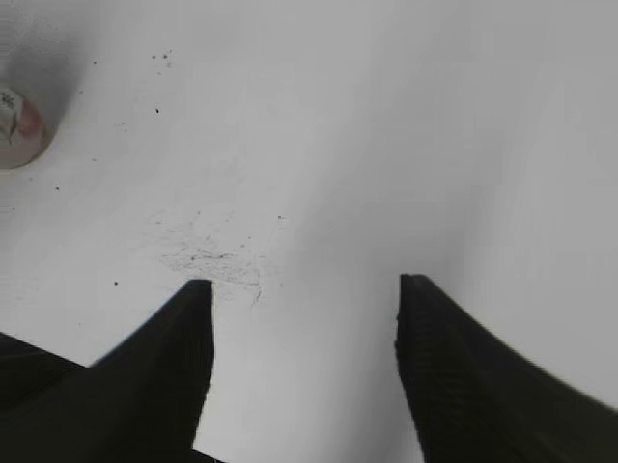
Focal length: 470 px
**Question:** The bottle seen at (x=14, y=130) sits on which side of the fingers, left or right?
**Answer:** left

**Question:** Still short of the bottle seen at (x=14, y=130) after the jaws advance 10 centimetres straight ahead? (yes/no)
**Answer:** yes

